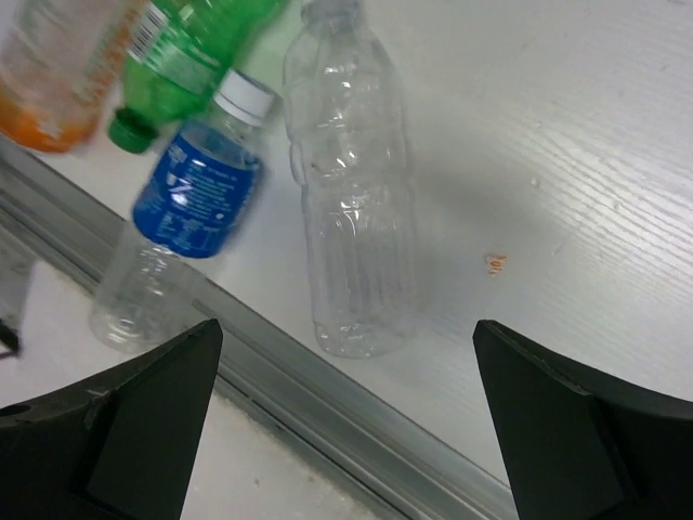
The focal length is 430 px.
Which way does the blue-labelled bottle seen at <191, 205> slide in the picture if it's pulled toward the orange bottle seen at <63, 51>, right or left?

left

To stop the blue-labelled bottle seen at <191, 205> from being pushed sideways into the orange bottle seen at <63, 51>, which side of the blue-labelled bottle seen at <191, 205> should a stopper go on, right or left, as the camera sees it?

left

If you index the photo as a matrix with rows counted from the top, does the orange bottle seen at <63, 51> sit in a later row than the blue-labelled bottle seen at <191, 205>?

no

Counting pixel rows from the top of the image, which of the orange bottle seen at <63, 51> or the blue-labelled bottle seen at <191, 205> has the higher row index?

the blue-labelled bottle

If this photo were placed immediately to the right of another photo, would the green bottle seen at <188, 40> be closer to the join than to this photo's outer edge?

yes

